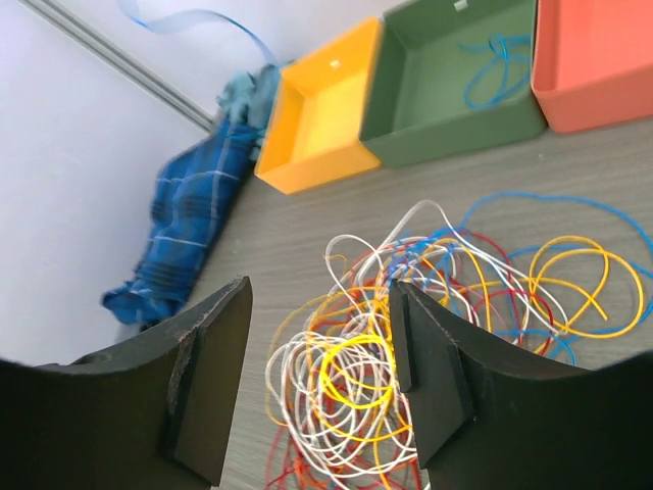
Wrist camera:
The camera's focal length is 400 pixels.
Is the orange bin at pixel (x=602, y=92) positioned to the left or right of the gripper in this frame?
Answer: It's right for the orange bin at pixel (x=602, y=92).
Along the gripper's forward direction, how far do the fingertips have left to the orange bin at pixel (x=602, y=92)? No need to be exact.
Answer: Around 20 centimeters to go.
